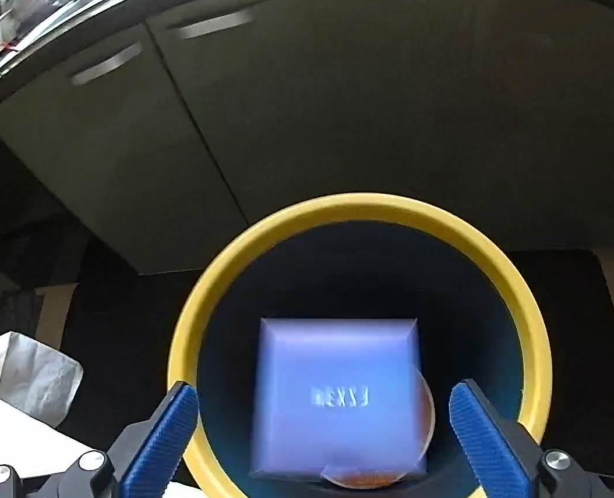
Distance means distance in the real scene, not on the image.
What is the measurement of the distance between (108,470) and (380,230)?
223mm

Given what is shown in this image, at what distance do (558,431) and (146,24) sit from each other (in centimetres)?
111.5

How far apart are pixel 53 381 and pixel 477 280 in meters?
0.46

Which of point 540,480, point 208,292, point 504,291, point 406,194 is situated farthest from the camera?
point 406,194

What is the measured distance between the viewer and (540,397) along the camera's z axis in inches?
6.24

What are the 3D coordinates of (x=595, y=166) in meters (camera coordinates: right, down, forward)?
(0.556, -0.185, 0.522)

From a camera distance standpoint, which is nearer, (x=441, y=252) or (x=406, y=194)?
(x=441, y=252)

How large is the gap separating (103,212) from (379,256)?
0.68 meters

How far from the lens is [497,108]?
46.0 centimetres

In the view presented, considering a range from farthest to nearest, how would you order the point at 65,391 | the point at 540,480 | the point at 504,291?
the point at 65,391, the point at 504,291, the point at 540,480

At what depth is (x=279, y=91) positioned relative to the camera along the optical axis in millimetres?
470

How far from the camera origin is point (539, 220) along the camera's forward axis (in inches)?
27.59

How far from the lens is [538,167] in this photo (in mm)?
558

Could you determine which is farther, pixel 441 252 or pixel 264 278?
pixel 264 278

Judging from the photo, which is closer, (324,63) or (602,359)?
(324,63)

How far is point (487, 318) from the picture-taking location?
0.22m

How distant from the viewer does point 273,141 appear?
555mm

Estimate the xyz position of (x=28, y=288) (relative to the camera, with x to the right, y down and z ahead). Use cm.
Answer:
(-108.4, 11.2, 108.1)

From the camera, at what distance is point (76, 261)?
2.982ft

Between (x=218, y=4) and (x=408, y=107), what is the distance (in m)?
0.30

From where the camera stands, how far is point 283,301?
0.28 meters

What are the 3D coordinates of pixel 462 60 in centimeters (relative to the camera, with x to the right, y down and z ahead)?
(20.2, -25.9, 40.0)

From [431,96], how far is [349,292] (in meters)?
0.34
